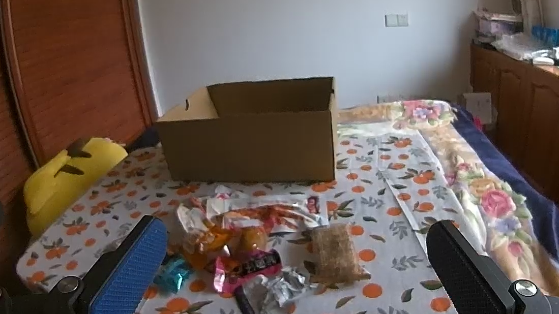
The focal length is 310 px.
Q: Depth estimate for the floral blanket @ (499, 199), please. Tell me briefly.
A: Estimated at 756 millimetres.
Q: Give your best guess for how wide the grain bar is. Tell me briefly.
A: 50 millimetres, roughly.
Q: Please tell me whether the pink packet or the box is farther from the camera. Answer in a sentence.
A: The box is the farther one.
